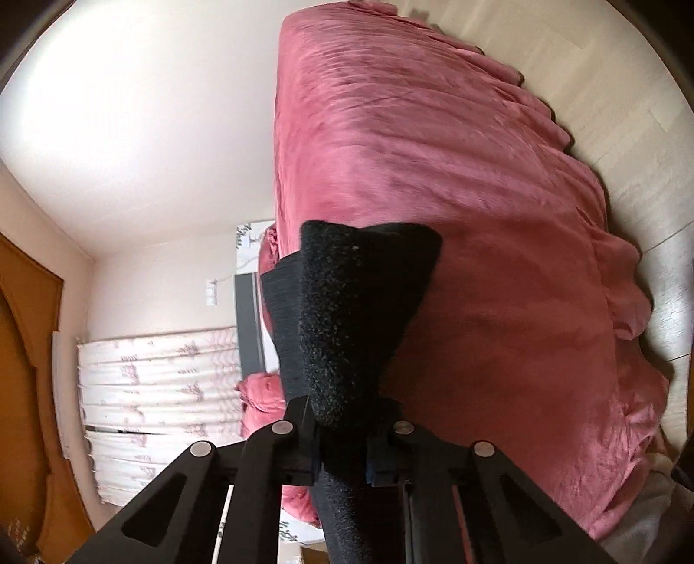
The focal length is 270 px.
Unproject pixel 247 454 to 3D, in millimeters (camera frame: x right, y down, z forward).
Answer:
(-30, 48, 69)

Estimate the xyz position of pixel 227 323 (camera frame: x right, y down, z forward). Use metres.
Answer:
(-0.978, 0.196, 2.116)

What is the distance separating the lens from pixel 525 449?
12.2cm

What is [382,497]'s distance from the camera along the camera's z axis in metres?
0.10

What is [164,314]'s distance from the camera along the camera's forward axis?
6.672 feet

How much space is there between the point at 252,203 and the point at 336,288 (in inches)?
88.20

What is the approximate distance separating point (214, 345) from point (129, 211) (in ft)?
4.54

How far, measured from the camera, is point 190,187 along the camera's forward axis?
1.63 m

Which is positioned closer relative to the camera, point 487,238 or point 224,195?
point 487,238

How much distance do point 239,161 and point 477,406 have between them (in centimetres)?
187.8

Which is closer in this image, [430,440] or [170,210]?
[430,440]

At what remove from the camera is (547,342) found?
0.14 m

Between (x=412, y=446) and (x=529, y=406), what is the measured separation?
110mm

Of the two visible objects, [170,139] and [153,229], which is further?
[153,229]

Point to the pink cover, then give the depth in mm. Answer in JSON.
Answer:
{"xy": [498, 216], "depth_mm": 157}

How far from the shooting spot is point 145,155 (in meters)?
1.17

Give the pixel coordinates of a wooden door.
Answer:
(21, 390)

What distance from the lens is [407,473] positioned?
0.228 ft

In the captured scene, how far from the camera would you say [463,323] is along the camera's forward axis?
14.1 centimetres

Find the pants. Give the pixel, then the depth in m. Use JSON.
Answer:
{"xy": [359, 303], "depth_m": 0.094}
